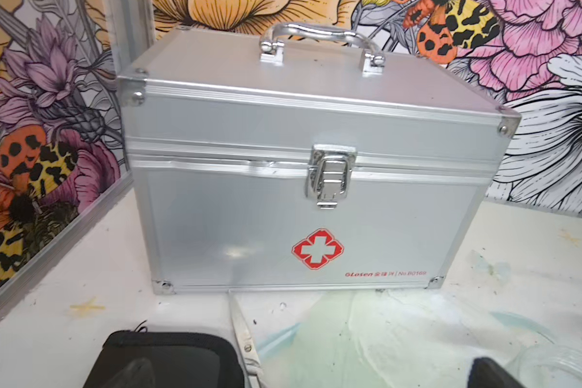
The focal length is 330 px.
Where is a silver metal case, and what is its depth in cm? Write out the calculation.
Position in the image: (308, 176)
Edge pixels: (129, 160), (503, 152)
Span in the image = √((503 − 129)² + (160 − 152)²) = 374 px
Real span ≈ 24.0 cm
Depth = focal length × real span / span in the image = 330 × 24.0 / 374 = 21.2 cm
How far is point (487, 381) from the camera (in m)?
0.087
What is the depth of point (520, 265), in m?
0.345
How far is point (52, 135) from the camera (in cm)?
32.2
